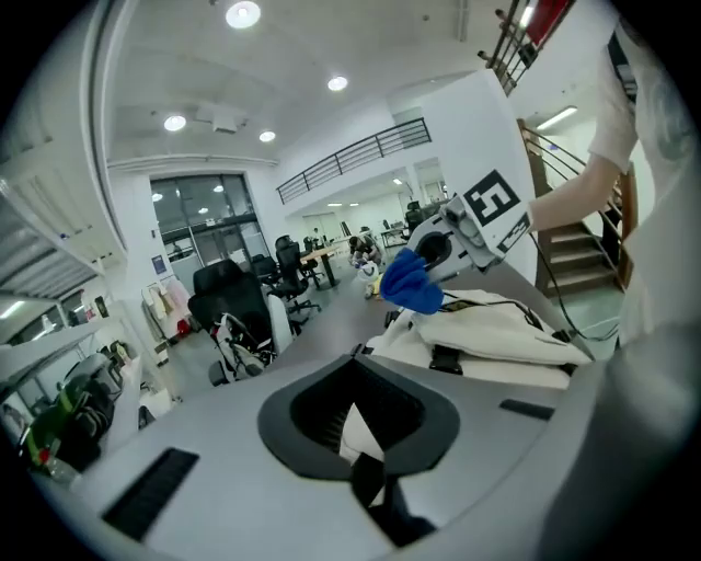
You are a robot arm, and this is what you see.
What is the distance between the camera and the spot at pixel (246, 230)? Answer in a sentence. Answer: It's 5.27 m away.
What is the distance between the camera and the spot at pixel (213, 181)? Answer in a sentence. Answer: It's 4.15 m away.
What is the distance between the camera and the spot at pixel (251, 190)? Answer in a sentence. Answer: It's 5.15 m away.
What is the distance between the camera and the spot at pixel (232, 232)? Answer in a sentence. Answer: It's 4.81 m away.
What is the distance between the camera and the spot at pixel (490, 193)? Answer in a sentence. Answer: It's 0.14 m away.
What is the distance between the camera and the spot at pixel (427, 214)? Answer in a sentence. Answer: It's 2.63 m away.
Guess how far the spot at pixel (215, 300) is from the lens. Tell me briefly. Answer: About 0.90 m from the camera.
